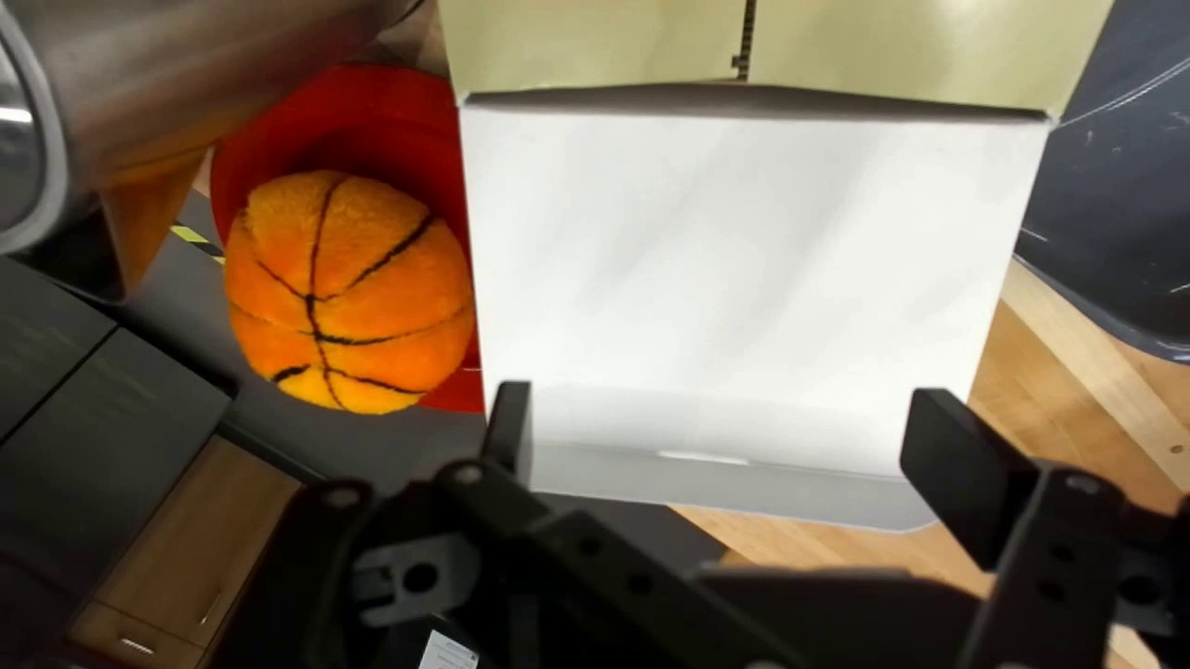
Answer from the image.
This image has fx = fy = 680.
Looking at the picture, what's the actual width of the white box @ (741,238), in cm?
15.4 cm
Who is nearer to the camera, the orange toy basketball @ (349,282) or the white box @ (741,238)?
The white box
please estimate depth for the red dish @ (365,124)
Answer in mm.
369 mm
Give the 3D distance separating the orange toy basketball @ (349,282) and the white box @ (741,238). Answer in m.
0.219 m
